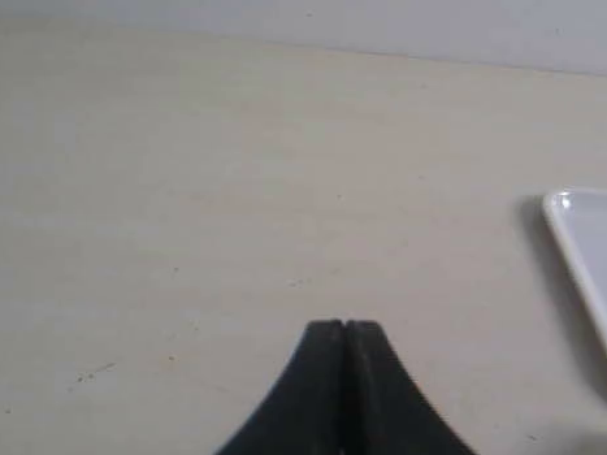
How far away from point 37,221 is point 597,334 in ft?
1.13

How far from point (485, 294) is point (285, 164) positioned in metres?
0.18

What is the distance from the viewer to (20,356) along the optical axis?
0.33 m

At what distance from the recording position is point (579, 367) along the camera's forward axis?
1.126ft

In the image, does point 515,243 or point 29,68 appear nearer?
point 515,243

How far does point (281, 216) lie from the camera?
43.2 centimetres

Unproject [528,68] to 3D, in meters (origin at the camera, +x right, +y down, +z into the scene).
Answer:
(0.237, -0.168, 0.658)

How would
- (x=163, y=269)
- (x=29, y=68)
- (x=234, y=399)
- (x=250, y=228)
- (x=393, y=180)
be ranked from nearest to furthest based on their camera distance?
(x=234, y=399)
(x=163, y=269)
(x=250, y=228)
(x=393, y=180)
(x=29, y=68)

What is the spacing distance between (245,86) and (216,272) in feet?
0.81

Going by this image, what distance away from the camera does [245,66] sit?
0.61 m

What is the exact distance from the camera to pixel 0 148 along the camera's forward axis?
0.47m

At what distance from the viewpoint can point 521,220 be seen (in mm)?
445

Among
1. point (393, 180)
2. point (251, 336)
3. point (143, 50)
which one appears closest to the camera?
point (251, 336)

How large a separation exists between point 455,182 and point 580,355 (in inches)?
6.68

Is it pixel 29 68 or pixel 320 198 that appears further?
pixel 29 68

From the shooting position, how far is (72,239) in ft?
1.32

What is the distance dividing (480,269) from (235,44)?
0.38m

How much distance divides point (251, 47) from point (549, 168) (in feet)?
1.05

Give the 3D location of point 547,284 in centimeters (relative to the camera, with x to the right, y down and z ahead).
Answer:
(15.2, 3.5, 39.4)

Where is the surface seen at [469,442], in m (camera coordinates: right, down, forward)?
(0.079, 0.101, 0.304)

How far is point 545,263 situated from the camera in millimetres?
409

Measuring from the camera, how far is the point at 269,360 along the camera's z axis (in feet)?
1.10

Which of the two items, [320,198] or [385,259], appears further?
[320,198]
